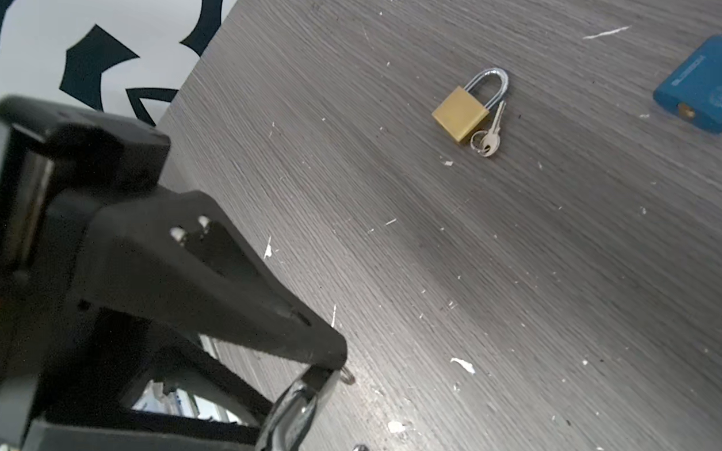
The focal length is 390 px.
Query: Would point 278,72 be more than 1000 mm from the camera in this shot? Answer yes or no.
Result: No.
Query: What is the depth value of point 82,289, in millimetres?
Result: About 89 mm.
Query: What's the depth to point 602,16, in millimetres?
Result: About 269 mm.
